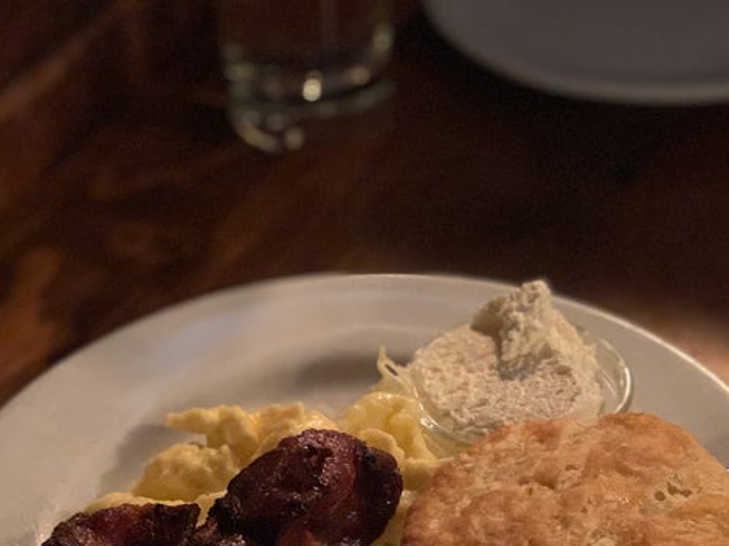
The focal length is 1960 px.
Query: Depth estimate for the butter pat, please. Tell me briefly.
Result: Somewhere near 22.3 inches.
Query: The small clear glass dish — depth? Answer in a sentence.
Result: It's about 22.4 inches away.
